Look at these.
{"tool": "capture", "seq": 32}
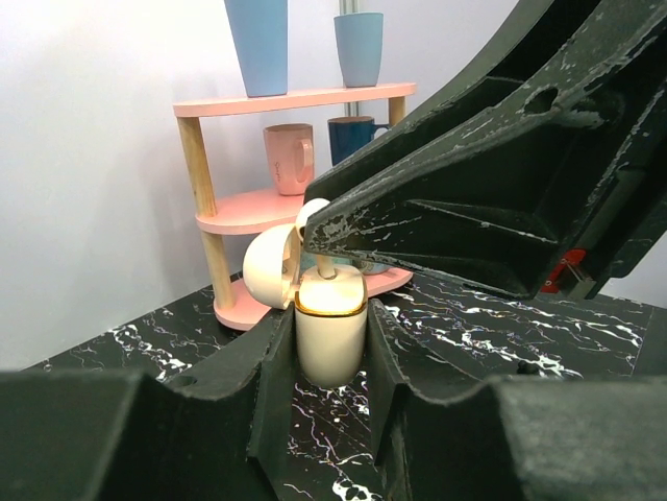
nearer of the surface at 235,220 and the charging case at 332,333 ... The charging case at 332,333
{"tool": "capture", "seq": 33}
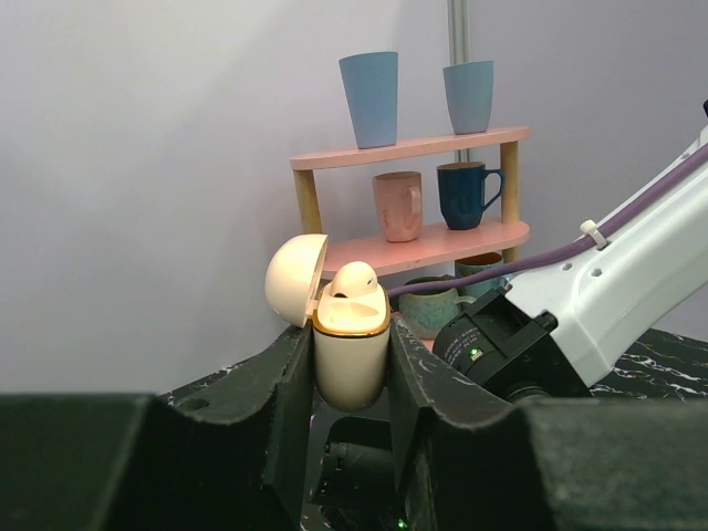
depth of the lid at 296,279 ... 0.123 m
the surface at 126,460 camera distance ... 0.031 m
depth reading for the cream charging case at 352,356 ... 0.116 m
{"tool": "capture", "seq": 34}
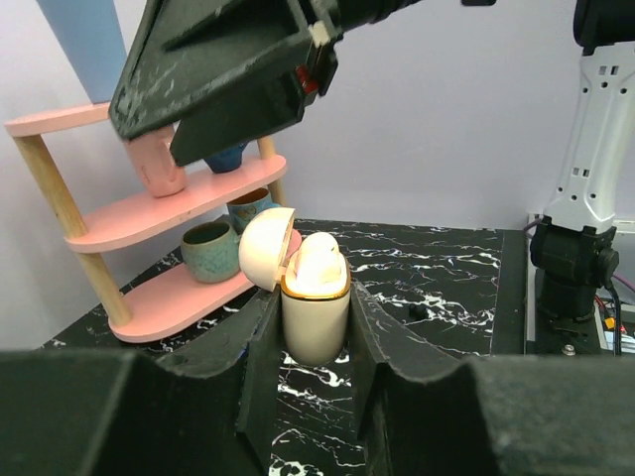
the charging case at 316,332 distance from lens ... 0.118 m
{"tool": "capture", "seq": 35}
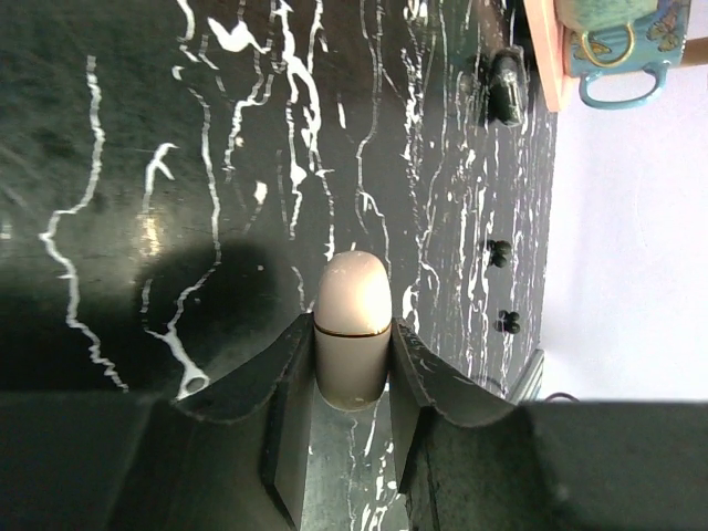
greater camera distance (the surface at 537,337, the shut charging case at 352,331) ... The surface at 537,337
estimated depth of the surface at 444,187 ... 0.296 m
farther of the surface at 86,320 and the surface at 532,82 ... The surface at 532,82
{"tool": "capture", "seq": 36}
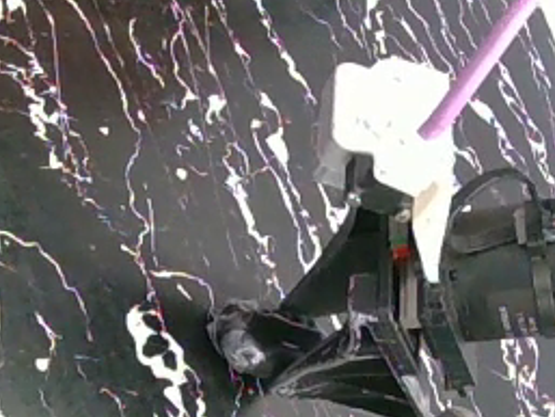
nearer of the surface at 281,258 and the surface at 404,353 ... The surface at 404,353
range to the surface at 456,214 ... 0.372 m
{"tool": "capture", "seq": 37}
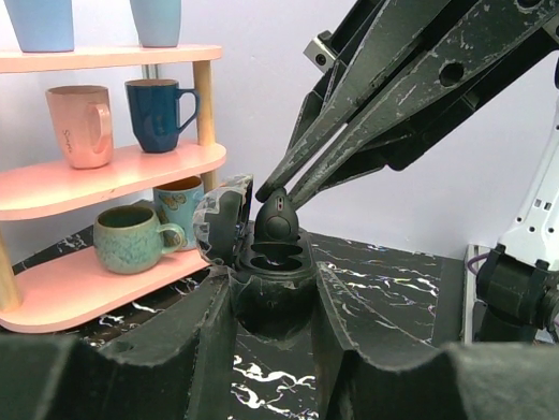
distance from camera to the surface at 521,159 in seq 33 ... 0.922 m
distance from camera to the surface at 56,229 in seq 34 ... 0.675 m
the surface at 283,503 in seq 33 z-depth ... 0.077 m
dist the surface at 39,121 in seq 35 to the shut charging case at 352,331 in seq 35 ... 0.086 m
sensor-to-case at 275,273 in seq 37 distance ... 0.115 m
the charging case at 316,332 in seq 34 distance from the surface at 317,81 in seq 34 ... 0.137 m
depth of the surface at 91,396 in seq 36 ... 0.365 m
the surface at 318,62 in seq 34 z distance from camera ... 0.182 m
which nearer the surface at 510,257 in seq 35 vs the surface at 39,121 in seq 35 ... The surface at 39,121 in seq 35
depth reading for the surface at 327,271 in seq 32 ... 0.131 m
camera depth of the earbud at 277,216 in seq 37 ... 0.146 m
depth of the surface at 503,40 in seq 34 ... 0.674 m
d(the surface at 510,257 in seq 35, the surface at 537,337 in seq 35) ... 0.326 m
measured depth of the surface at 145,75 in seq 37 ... 0.946 m
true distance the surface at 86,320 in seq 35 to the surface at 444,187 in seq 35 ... 0.242 m
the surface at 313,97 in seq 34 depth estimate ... 0.211 m
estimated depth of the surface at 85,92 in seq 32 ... 0.594 m
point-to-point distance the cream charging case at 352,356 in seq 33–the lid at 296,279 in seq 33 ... 0.027 m
